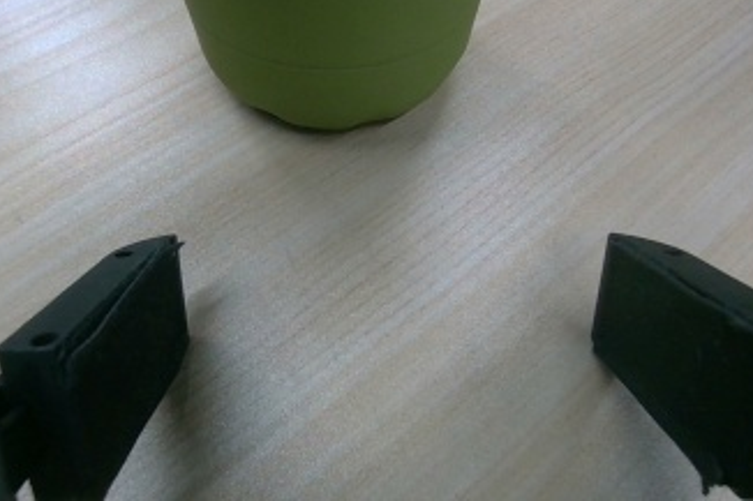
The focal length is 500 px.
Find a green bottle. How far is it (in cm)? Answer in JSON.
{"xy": [331, 24], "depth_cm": 9.4}
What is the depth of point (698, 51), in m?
0.143
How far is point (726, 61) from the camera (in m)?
0.141
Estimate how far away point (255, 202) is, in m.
0.118
